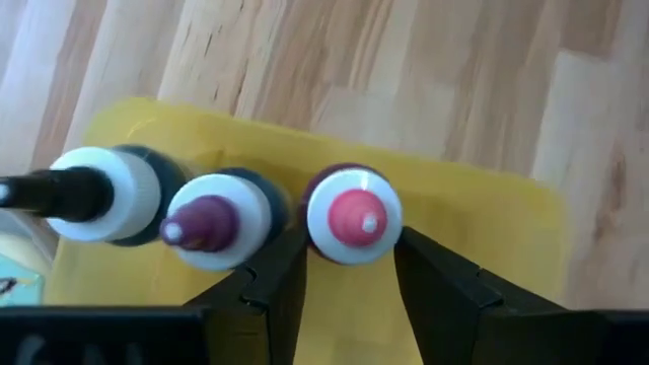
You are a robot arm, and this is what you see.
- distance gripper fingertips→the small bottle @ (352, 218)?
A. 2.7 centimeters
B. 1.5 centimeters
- A
